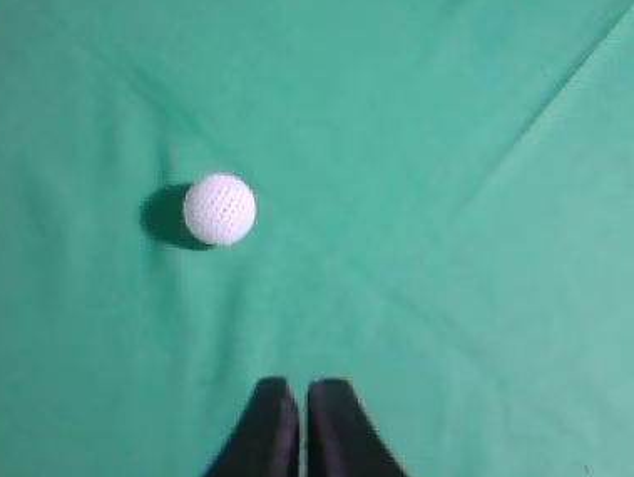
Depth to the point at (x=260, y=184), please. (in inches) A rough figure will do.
Depth: 19 inches.
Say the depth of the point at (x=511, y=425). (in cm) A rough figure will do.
Roughly 45 centimetres.
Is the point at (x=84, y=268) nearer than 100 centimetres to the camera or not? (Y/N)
Y
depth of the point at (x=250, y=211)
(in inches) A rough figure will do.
18 inches, roughly.
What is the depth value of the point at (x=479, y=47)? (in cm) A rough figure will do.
It's about 52 centimetres away.
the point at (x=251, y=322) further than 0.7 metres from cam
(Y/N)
N
